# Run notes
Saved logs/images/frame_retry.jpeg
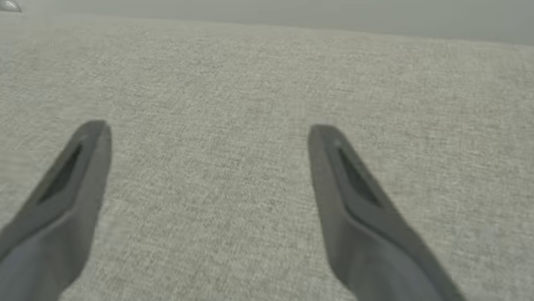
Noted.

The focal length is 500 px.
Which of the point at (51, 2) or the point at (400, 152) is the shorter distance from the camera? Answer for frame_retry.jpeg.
the point at (400, 152)
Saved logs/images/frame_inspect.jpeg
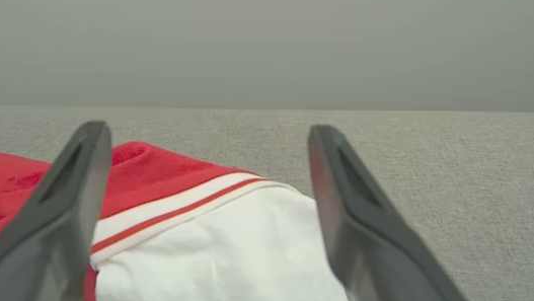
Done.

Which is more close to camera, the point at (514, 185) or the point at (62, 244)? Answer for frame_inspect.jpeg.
the point at (62, 244)
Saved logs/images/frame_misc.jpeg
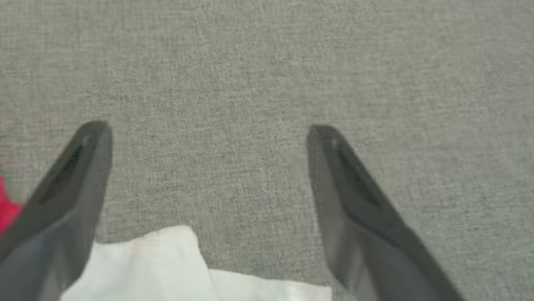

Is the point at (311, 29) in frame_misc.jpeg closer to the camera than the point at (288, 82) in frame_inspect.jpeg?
yes
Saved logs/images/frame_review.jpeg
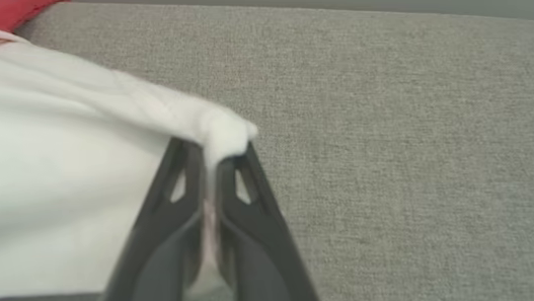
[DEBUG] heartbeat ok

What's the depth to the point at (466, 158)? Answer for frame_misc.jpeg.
22.9 cm
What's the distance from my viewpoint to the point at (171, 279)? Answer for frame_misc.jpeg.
16.7 cm
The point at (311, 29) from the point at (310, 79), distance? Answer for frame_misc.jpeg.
2.8 cm
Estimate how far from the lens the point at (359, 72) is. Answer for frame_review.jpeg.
23.7 cm
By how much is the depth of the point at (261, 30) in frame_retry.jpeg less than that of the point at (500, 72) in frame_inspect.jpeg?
30.2 cm
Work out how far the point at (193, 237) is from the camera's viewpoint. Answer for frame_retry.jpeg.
17.9 cm
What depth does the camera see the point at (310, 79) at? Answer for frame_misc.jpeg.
22.6 cm
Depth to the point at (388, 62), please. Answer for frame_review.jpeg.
24.4 cm
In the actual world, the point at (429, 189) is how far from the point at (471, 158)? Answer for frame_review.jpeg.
2.7 cm
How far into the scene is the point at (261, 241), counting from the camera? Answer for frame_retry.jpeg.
17.7 cm
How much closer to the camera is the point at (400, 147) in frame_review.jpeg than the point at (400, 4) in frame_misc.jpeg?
3.9 cm
